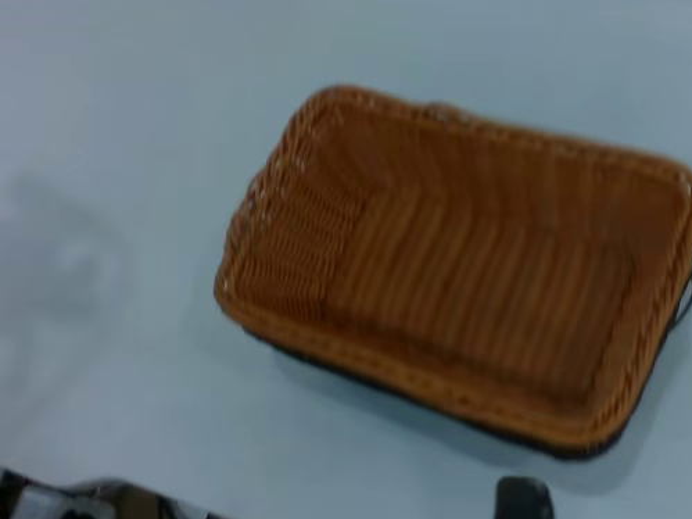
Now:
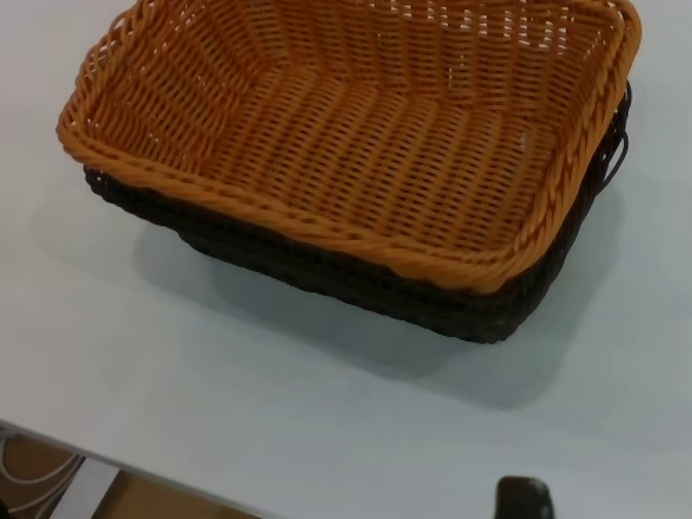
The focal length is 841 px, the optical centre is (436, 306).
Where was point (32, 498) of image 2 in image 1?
hidden
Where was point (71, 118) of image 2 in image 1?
[224, 281]
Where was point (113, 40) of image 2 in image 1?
[249, 202]
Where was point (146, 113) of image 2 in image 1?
[280, 256]
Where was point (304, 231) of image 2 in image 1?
[423, 393]
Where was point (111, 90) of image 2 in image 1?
[253, 249]
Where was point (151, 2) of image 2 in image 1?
[277, 162]
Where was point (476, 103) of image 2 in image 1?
[560, 230]
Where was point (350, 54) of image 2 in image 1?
[447, 184]
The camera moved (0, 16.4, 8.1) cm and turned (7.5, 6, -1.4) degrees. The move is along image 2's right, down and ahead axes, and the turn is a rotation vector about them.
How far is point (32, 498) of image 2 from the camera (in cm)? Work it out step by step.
Same point in image 1: hidden, so can't triangulate
Depth by eye ≈ 140.9 cm
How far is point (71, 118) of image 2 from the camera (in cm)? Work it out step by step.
Same point in image 1: (224, 281)
Lens distortion: small
Without the rotation = (224, 281) rotated by (-7.5, -6, 1.4) degrees = (125, 386)
Parallax in y = 386 - 118 = 268 px
Pixels from centre = 386 - 306 = 80 px
Depth = (focal length · move down - pixels from centre · move ahead) / parallax = (841 · 16.4 - 80 · 8.1) / 268 = (13792.4 - 648) / 268 = 13144.4 / 268 = 49.0 cm
